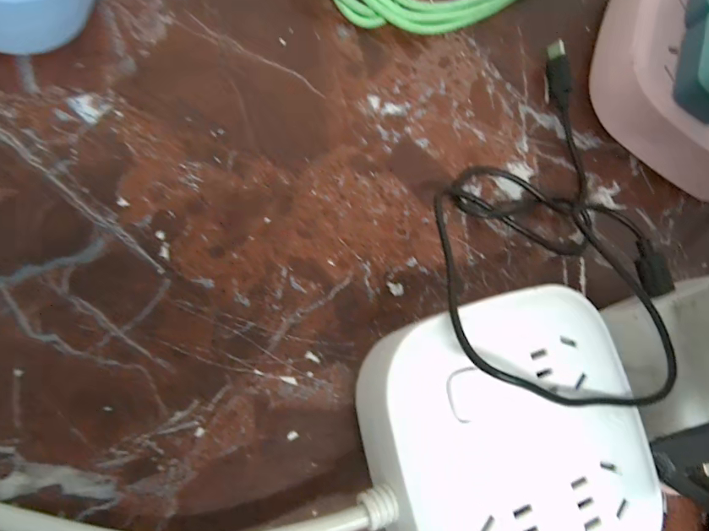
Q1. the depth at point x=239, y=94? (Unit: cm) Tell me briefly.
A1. 21.3 cm or so.

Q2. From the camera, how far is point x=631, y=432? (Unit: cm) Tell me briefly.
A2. Approximately 20.8 cm.

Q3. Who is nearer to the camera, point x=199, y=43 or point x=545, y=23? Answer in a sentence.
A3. It looks like point x=199, y=43 is nearer.

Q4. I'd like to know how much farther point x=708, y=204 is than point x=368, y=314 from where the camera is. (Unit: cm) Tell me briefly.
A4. Around 8.8 cm, I think.

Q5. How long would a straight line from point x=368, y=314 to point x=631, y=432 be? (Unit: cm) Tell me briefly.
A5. Straight line: 10.2 cm.

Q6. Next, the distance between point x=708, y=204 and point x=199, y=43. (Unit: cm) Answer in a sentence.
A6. It's about 26.1 cm.

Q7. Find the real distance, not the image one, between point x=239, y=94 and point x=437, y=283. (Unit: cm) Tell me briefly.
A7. Roughly 10.2 cm in a straight line.

